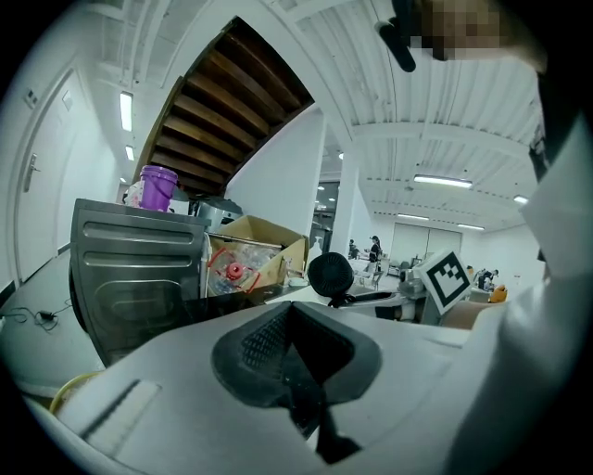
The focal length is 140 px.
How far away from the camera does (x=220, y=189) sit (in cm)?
224.0

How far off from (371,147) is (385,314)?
2979 millimetres

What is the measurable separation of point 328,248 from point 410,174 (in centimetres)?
267.7

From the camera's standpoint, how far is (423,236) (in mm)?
4025

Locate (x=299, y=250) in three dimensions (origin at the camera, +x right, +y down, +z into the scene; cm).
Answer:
(2.9, 9.6, 86.6)

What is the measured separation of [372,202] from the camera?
4410 mm

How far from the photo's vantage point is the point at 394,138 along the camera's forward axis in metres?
1.74

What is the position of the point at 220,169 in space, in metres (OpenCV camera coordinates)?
(-1.138, -1.019, 1.889)

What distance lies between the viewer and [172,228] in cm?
42.5

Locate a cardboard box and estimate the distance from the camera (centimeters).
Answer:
(247,260), 69.8 centimeters

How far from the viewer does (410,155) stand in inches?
76.29

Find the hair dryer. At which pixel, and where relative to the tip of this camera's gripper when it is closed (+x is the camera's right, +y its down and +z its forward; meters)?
(331,276), offset (0.048, 0.009, 0.098)

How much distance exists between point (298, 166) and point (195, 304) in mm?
1594

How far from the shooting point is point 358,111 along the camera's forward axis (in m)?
1.47

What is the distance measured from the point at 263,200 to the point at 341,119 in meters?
1.47

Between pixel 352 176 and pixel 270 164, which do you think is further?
pixel 352 176

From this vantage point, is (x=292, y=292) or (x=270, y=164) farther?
(x=270, y=164)

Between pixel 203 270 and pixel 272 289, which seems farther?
pixel 272 289

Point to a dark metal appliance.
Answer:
(139, 270)

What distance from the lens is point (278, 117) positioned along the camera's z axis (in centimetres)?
146.6
